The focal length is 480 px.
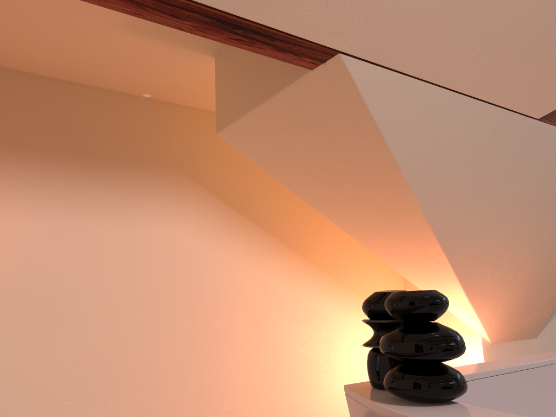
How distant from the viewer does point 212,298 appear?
8.22 ft

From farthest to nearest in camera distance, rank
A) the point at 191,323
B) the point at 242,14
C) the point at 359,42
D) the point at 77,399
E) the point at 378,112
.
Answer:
the point at 191,323 > the point at 77,399 > the point at 378,112 > the point at 359,42 > the point at 242,14

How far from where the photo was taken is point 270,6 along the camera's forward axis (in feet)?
4.07

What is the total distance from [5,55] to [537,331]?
333 centimetres

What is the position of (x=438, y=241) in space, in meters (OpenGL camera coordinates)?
(0.70, -0.06, -2.10)

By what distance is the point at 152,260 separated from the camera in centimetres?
236

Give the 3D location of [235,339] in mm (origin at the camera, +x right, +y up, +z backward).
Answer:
(-226, -590, -2548)

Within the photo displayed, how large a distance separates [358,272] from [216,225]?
3.41 feet

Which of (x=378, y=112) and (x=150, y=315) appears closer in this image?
(x=378, y=112)

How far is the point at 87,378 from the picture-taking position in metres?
2.12

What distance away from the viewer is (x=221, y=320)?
2.52 meters

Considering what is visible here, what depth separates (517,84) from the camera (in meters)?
1.78

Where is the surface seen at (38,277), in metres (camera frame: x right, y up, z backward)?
(-1.03, -0.21, -2.07)

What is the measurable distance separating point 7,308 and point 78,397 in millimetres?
490

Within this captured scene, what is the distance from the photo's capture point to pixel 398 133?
5.49 feet

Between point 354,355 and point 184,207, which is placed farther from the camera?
point 354,355

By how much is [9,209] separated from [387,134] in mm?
1592

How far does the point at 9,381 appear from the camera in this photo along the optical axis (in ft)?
6.42

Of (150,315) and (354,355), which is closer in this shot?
(150,315)

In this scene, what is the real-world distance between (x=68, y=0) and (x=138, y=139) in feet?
2.64

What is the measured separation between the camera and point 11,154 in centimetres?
210

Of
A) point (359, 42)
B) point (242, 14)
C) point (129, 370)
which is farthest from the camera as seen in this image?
point (129, 370)

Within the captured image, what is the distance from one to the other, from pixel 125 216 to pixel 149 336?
1.92ft
